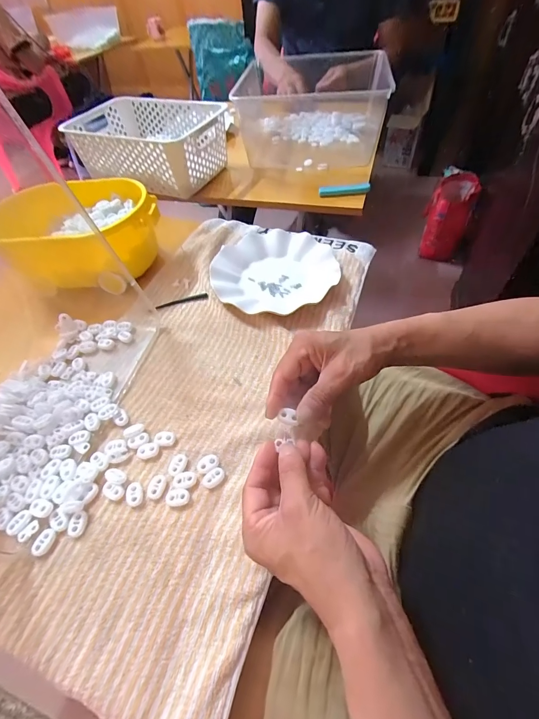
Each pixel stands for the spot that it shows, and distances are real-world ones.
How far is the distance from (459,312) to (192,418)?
308 millimetres

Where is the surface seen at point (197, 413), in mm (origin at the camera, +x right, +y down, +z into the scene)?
(-81, 61, 375)

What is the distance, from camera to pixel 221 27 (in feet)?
4.201

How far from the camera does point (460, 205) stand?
3.713ft

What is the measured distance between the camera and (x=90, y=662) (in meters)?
0.253

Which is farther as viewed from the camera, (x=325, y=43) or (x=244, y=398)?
(x=325, y=43)

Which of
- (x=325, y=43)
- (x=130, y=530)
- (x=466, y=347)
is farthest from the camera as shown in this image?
(x=325, y=43)

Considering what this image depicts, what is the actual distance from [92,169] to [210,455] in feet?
2.334

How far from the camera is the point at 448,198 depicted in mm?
1139

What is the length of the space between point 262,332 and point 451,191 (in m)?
1.107

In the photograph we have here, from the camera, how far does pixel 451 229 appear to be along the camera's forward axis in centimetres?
119.1

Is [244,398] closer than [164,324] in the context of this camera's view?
Yes

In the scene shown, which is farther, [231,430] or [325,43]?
[325,43]

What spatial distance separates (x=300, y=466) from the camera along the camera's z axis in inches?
10.38

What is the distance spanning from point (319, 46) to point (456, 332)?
5.932ft

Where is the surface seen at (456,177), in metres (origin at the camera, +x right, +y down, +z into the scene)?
(0.683, -0.663, 1.210)

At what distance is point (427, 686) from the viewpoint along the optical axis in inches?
7.64

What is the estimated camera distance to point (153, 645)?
25.7 centimetres

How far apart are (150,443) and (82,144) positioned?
2.218 feet

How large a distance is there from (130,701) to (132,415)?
0.777 feet

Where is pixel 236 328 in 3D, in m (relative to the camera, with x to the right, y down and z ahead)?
(-0.045, -0.041, 0.446)

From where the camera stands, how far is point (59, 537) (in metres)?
0.307

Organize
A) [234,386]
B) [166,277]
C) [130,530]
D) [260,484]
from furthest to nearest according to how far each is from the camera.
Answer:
[166,277]
[234,386]
[130,530]
[260,484]
